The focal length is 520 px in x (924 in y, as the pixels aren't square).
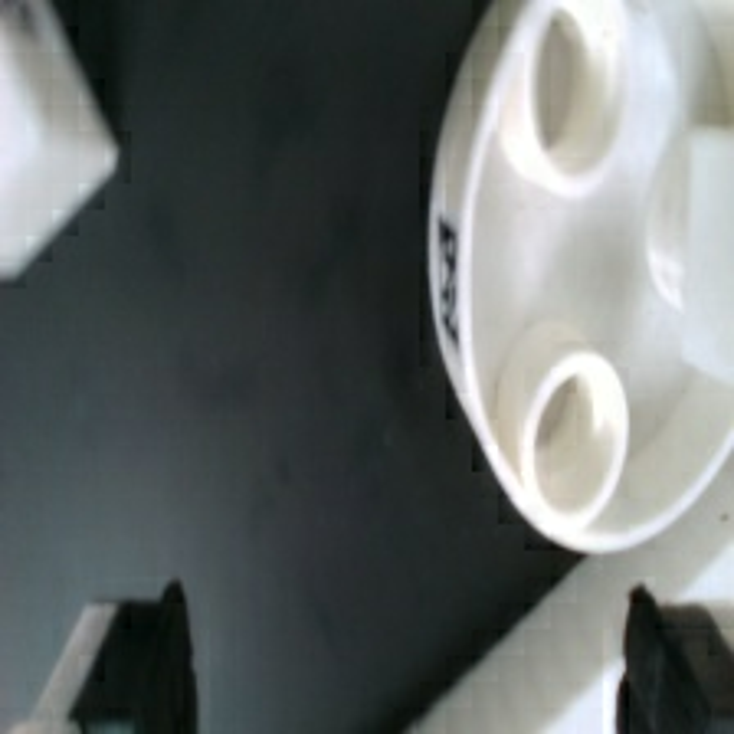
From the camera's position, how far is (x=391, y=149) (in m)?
0.157

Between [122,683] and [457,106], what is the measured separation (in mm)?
120

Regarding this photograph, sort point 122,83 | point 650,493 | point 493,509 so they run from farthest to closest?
point 493,509
point 650,493
point 122,83

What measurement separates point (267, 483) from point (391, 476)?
42 mm

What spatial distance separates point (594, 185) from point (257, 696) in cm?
14.7

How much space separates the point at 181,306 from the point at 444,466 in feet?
0.298

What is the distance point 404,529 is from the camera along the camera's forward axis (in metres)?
0.182

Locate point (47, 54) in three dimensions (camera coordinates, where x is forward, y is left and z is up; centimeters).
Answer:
(12.6, 7.9, 4.2)

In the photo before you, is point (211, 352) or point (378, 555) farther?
point (378, 555)

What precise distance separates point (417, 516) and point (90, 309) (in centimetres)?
11.0

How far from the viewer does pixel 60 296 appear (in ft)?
0.493

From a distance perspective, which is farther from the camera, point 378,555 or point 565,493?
point 378,555

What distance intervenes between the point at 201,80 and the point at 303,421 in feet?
0.214

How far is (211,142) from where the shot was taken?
0.149 m

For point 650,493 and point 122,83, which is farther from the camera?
point 650,493

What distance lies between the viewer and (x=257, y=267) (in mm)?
157

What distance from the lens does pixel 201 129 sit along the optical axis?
5.82 inches

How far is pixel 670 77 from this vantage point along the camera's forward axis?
0.521ft

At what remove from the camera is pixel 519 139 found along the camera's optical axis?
0.145m

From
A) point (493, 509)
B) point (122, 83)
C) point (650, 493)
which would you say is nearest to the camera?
point (122, 83)

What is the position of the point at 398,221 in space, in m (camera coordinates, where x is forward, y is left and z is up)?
(0.162, -0.008, 0.025)

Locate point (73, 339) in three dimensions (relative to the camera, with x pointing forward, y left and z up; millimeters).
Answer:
(153, 88, 4)

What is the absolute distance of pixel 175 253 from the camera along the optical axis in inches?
6.03
